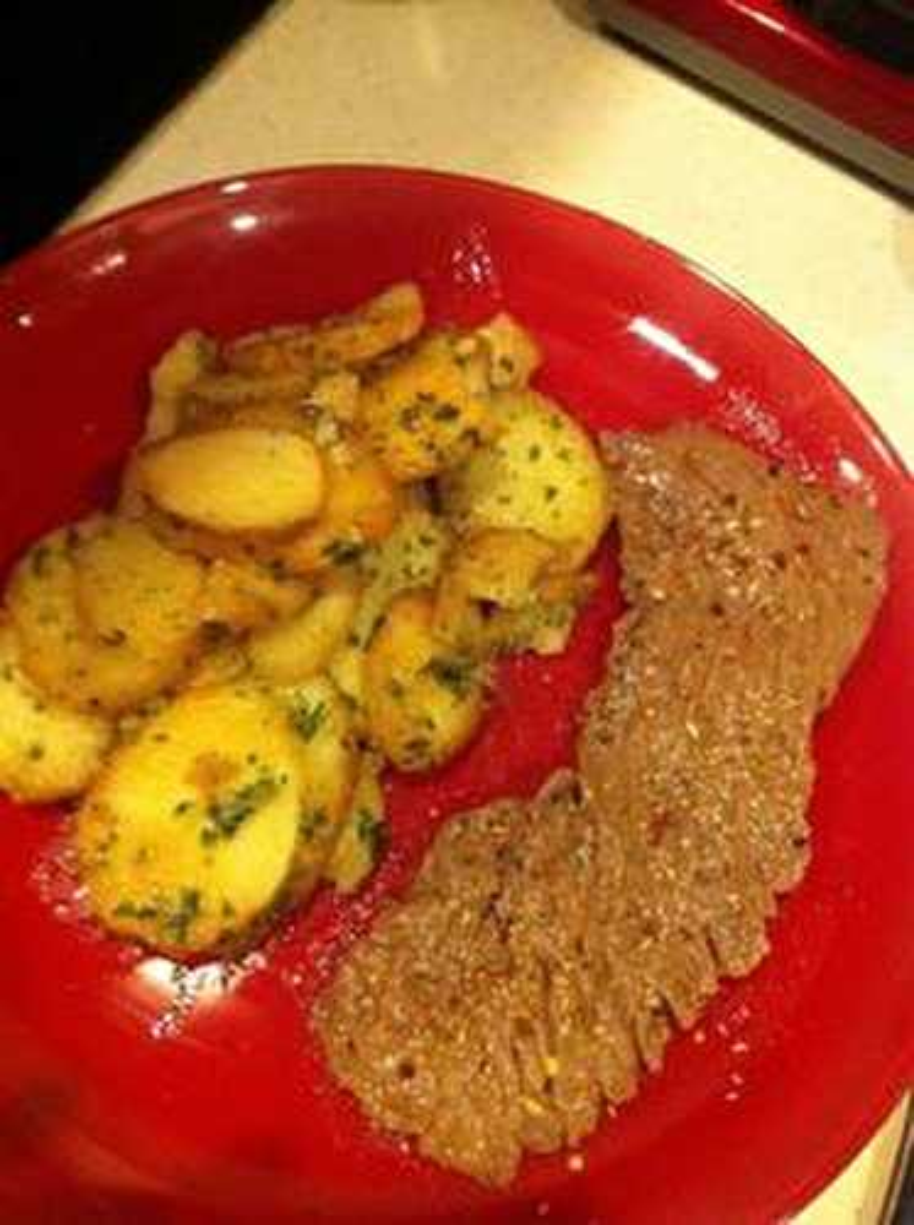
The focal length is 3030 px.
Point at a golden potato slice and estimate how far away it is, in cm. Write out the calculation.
Location: (194, 824)
Edges: (143, 942), (253, 692)
Span in pixels = sqrt((253 - 143)**2 + (942 - 692)**2) = 273 px
Real span ~ 6.5 cm
Depth = focal length * real span / span in pixels = 3030 * 6.5 / 273 = 72.1 cm
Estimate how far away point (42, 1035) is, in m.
0.731
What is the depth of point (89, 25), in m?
0.793
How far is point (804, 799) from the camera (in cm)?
75.8
